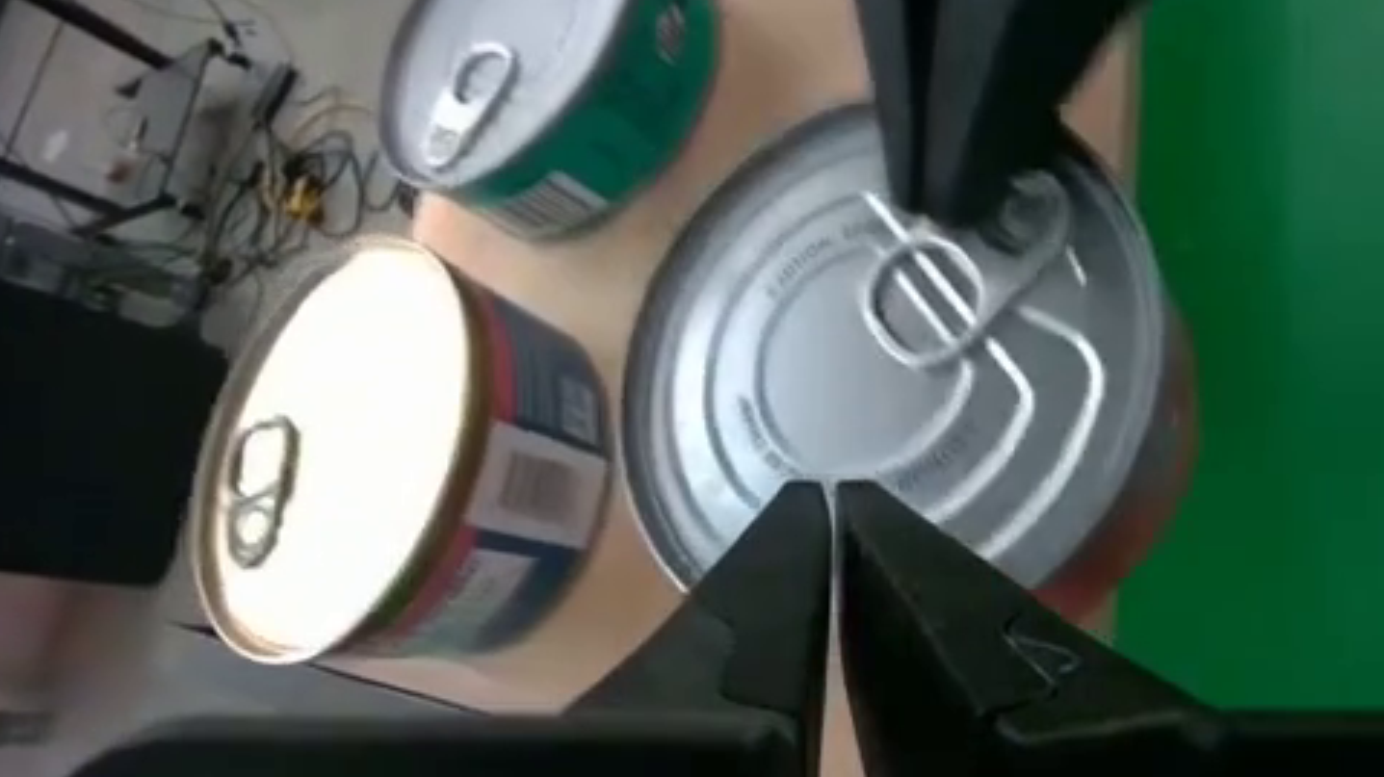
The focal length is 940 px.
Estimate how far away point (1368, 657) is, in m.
0.235
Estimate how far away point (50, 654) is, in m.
2.413
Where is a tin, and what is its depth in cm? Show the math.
Location: (400, 489)
Opposite edges: (283, 662), (506, 301)
Span in pixels = sqrt((506 - 283)^2 + (662 - 301)^2) = 424 px
True span ≈ 7.7 cm
Distance = focal length * true span / span in pixels = 940 * 7.7 / 424 = 17.1 cm
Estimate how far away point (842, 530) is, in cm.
9.3
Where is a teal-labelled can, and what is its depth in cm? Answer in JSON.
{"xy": [553, 56], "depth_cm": 20.4}
